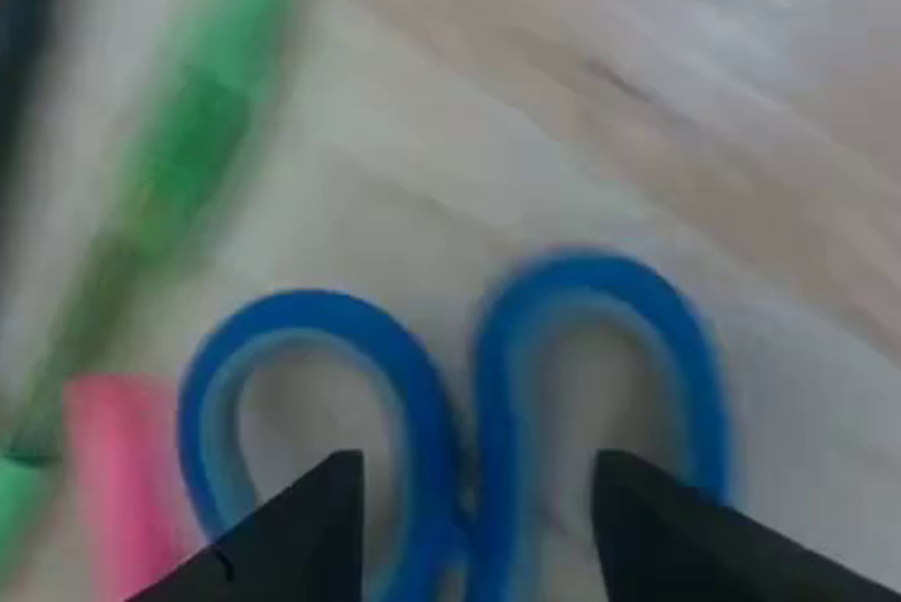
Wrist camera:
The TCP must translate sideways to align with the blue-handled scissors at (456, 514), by 4 millimeters to the left.
